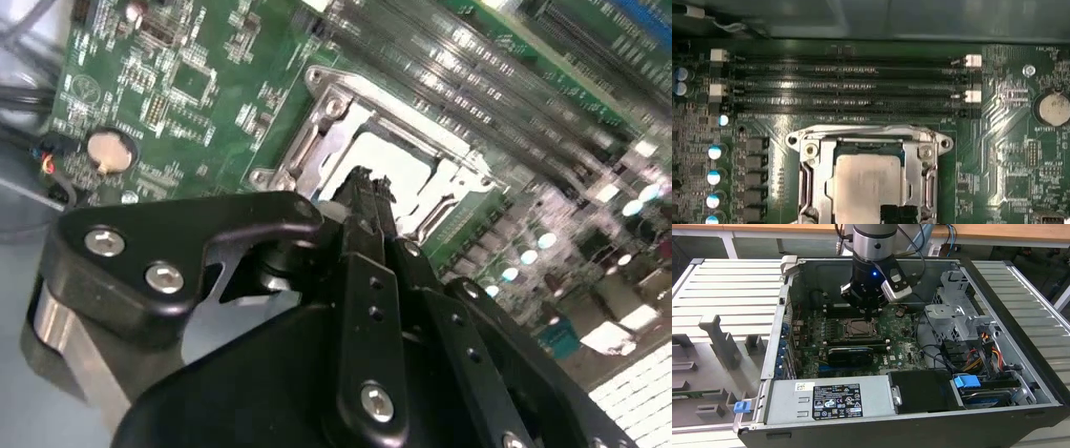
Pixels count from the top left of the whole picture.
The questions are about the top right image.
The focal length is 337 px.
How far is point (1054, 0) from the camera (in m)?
0.13
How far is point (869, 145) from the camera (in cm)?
20.4
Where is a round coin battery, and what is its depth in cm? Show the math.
Pixel: (1052, 108)
Edges: (1041, 97), (1066, 122)
Size in the image = √((1066 - 1041)² + (122 - 97)²) = 35 px
Real size ≈ 2.1 cm
Depth = focal length × real size / size in the image = 337 × 2.1 / 35 = 20.2 cm
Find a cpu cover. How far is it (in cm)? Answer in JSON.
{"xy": [929, 168], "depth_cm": 20.1}
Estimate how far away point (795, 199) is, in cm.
20.4
